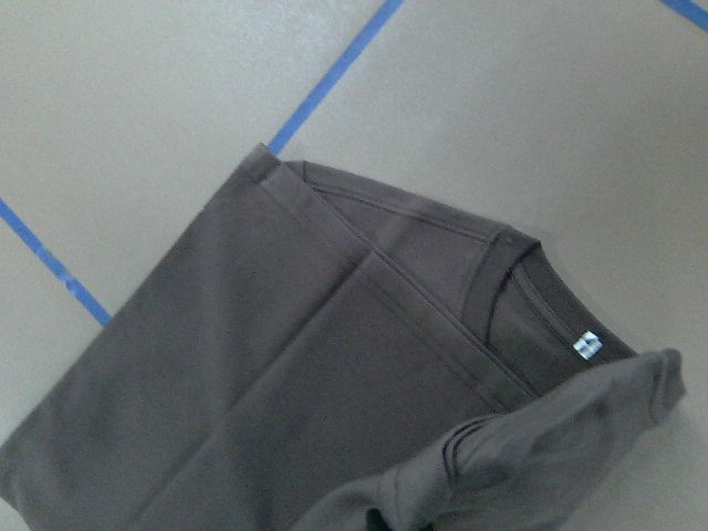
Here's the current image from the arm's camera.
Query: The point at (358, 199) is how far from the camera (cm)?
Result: 33.3
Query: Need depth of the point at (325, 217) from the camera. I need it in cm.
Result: 33.8
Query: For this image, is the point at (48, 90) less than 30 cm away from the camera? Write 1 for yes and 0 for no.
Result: 0
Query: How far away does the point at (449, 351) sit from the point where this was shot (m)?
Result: 0.313
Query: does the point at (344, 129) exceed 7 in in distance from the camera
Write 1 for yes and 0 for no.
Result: 1
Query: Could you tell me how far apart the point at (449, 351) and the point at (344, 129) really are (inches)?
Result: 6.3
